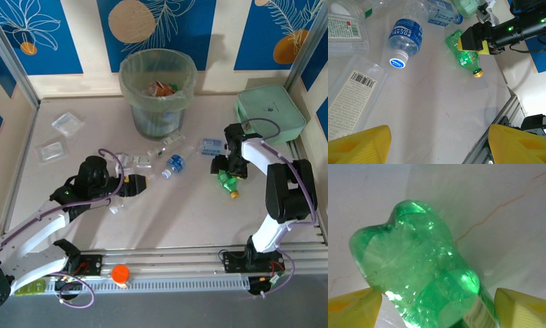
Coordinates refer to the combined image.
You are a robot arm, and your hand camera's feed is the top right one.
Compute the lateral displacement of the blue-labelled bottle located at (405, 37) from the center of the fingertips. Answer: Left by 2.4 inches.
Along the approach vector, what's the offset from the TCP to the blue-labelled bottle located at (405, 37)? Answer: 7.3 inches.
